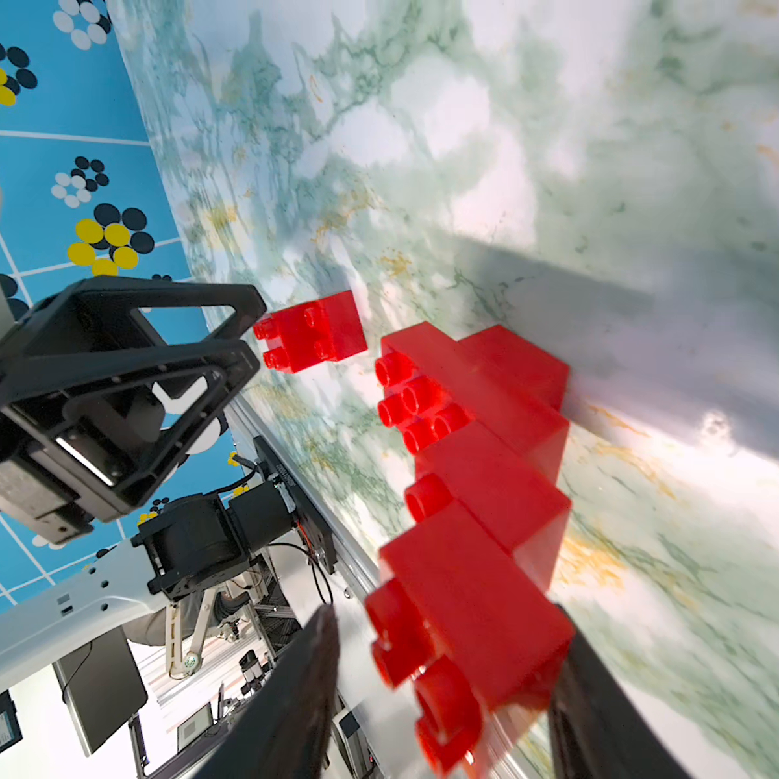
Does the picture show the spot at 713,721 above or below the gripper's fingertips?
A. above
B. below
B
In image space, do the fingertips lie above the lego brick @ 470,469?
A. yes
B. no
B
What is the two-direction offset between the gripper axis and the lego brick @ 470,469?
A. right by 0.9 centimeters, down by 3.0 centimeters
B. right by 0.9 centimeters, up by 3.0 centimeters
B
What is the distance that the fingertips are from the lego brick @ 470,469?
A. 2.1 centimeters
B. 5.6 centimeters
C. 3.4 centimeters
C
